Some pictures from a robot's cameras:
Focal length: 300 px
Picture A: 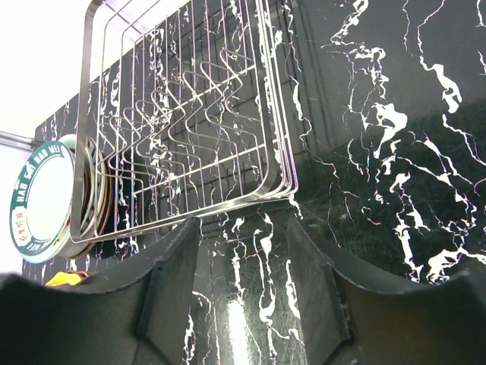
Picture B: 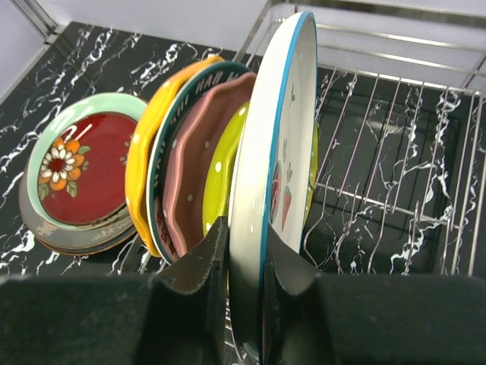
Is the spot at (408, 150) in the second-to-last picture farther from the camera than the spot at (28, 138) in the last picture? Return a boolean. false
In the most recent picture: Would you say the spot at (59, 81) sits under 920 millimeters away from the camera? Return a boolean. true
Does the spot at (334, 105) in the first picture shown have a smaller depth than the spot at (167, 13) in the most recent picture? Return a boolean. true
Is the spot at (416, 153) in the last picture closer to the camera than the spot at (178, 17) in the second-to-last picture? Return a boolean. true
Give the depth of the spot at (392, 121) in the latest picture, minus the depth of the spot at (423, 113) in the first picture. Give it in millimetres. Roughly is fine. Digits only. 133
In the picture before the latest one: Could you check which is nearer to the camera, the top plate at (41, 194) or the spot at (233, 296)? spot at (233, 296)
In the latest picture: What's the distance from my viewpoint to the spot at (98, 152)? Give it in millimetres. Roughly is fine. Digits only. 398
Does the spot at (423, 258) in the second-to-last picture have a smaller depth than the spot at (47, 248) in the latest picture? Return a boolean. true
